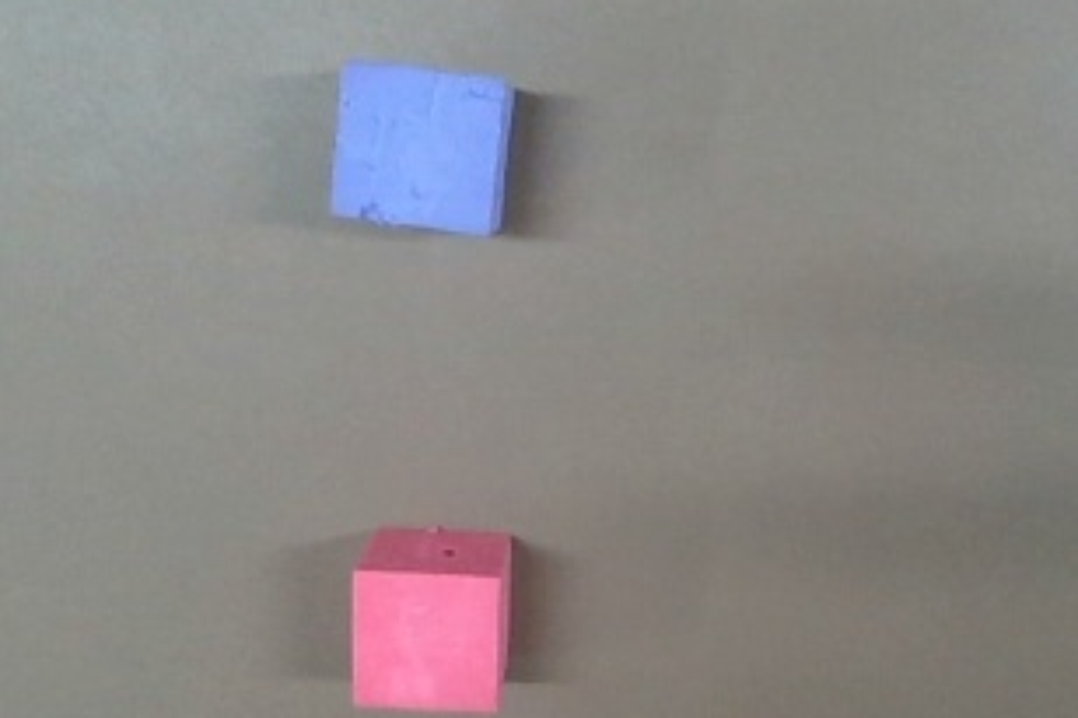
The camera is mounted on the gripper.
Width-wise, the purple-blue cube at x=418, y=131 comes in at 2.5 inches.
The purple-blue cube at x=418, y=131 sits 20.1 inches from the camera.
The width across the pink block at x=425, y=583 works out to 2.4 inches.
